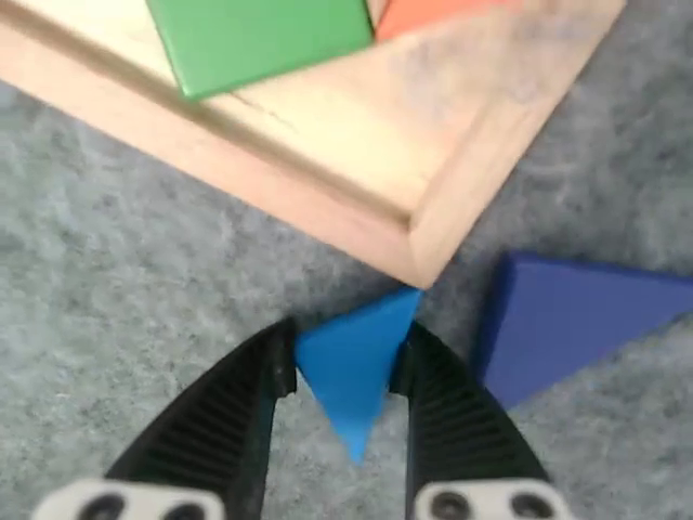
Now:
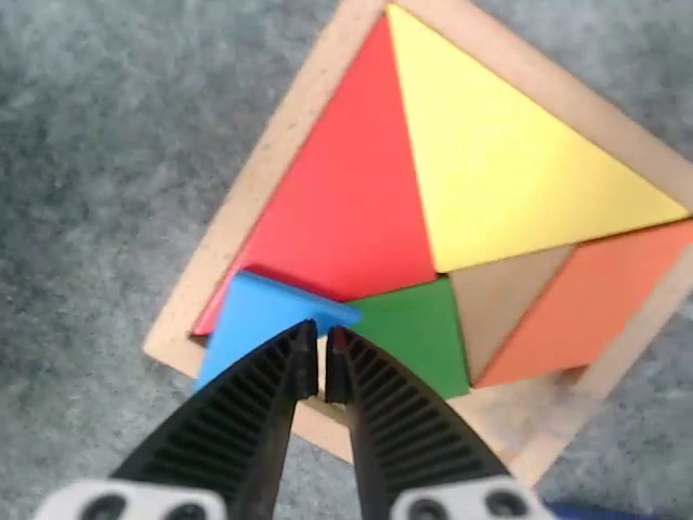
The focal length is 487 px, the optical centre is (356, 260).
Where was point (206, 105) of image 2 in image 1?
out of view
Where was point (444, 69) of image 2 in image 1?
out of view
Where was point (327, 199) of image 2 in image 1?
out of view
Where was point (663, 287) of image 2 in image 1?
out of view
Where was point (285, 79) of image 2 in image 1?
out of view
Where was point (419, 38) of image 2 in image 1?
out of view
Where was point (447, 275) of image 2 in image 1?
out of view
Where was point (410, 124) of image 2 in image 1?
out of view
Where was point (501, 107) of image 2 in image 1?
out of view
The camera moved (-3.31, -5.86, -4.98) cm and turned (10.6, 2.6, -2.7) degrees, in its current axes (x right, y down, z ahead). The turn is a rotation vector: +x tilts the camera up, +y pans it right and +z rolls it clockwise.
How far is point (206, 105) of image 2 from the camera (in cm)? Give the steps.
Match in image 1: out of view, so can't triangulate
Depth ≈ 12.9 cm
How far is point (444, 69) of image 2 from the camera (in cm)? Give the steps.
Match in image 1: out of view, so can't triangulate
Depth ≈ 12.2 cm
